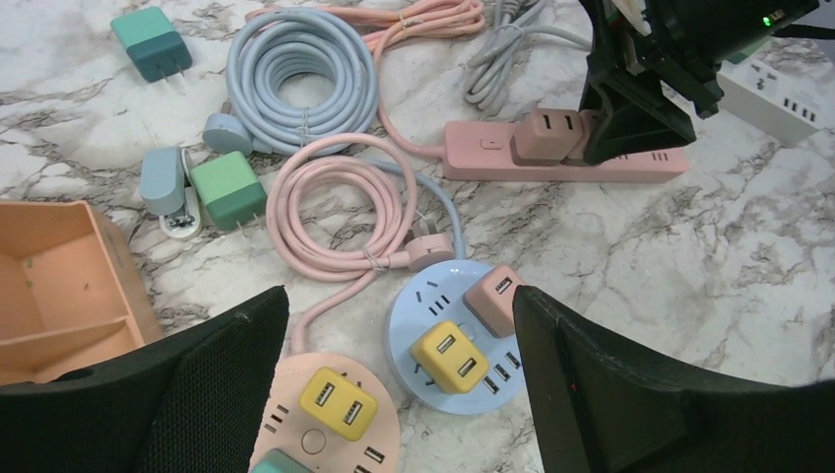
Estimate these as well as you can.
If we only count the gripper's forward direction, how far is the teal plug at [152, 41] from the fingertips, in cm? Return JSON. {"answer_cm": 24.8}
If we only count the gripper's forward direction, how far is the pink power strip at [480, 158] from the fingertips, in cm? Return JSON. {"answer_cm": 19.3}
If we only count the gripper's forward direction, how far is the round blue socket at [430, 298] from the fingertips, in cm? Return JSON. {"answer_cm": 8.2}
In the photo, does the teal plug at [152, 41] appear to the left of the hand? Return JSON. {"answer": true}
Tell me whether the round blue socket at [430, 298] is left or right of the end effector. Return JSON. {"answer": "right"}
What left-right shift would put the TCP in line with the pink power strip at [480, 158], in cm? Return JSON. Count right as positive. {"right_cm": 5.7}
